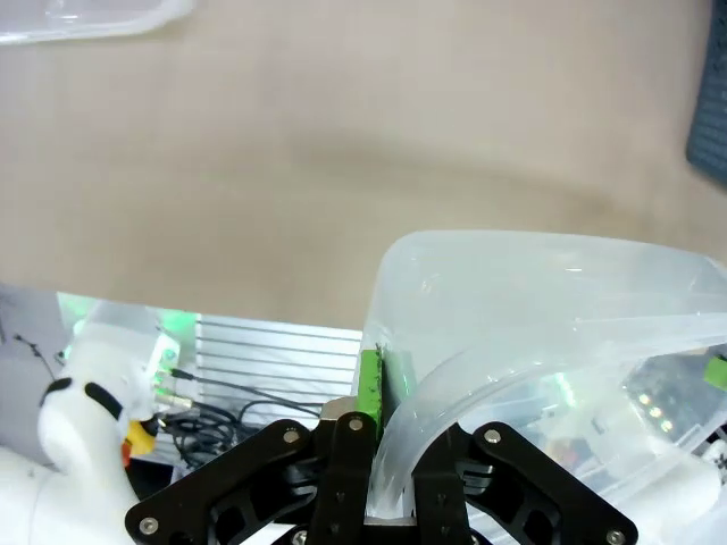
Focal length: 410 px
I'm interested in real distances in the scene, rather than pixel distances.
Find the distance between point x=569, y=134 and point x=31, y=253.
~0.600 m.

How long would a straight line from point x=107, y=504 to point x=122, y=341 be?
~0.240 m.

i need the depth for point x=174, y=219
~0.367 m.

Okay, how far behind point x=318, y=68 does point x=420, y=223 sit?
~0.080 m.

